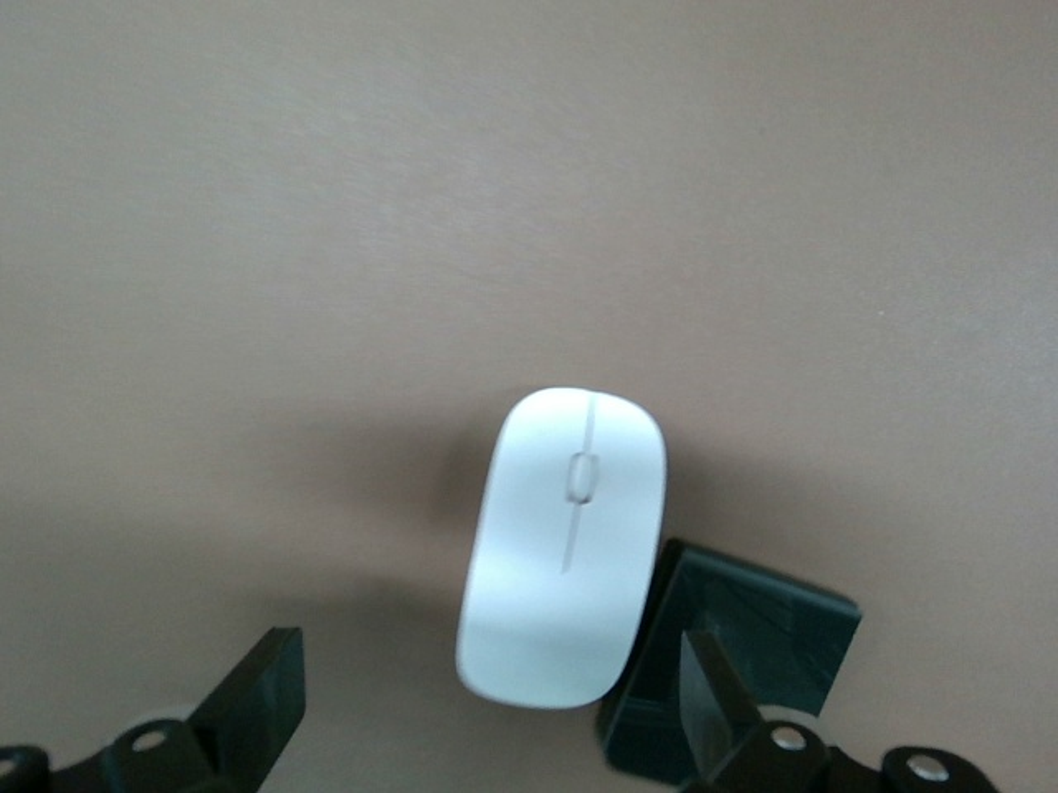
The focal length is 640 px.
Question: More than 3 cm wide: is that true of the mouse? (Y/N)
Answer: Y

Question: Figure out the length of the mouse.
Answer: Around 11.2 cm

